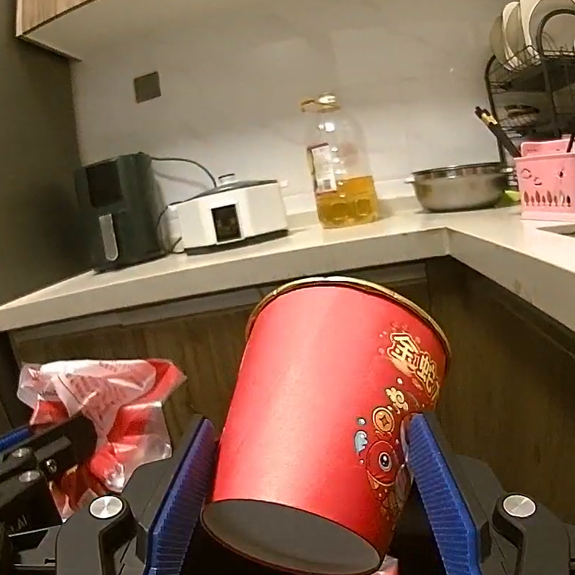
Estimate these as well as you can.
<question>Before I do anything, I need to know how wide the red paper cup at (332, 404) is. I need it in mm. Reply in plain English.</question>
<answer>To grasp the red paper cup at (332, 404), the gripper must open about 51 mm.</answer>
<question>depth from camera for the red paper cup at (332, 404)
I need it in mm. Reply in plain English.</question>
<answer>The estimated depth of the red paper cup at (332, 404) from the camera is 112 mm.</answer>
